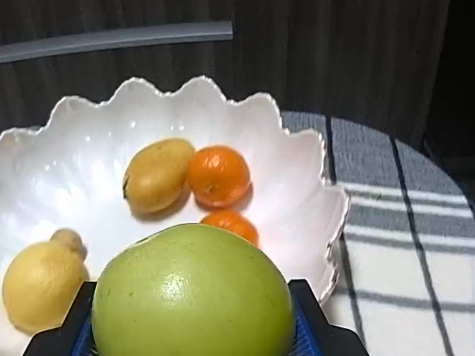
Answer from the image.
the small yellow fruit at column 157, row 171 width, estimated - 0.05 m
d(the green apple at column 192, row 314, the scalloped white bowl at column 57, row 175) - 0.31 m
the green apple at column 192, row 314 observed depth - 0.08 m
